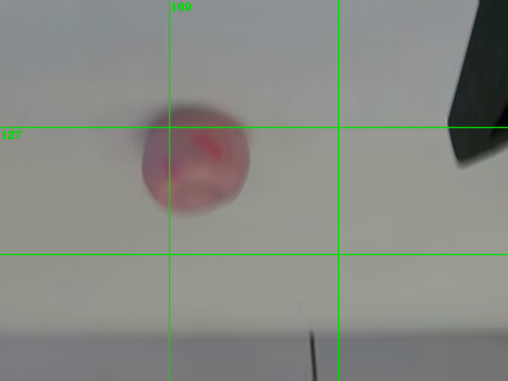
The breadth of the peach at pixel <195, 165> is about 6.1 centimeters.
